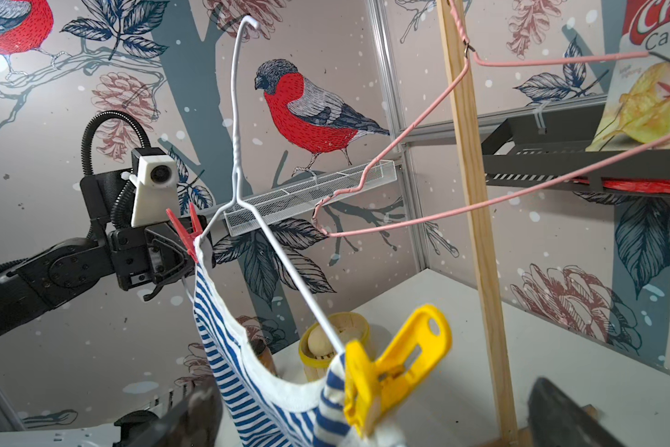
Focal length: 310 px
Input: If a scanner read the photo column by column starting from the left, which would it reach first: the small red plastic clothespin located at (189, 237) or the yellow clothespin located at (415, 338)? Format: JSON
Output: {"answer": "the small red plastic clothespin"}
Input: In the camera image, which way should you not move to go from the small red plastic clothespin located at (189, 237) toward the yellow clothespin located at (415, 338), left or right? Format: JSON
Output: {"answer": "left"}
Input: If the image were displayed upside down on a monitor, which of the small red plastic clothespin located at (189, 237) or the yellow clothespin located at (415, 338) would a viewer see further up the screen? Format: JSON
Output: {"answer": "the yellow clothespin"}
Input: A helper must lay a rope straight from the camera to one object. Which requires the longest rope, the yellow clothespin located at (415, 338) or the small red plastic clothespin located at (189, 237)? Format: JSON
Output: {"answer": "the small red plastic clothespin"}
